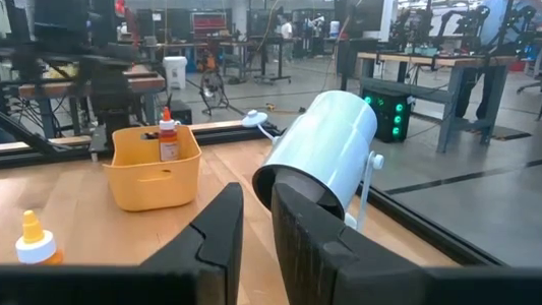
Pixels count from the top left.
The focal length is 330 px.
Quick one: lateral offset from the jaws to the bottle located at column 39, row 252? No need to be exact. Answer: 157 mm to the left
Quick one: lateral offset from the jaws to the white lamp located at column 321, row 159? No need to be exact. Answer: 85 mm to the right
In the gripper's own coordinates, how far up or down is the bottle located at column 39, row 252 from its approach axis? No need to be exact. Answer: 111 mm down
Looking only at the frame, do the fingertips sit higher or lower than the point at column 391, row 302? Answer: higher
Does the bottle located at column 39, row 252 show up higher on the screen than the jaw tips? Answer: no
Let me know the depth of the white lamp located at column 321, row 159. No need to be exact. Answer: 340 mm
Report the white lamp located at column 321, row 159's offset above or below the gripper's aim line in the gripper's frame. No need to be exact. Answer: 76 mm down
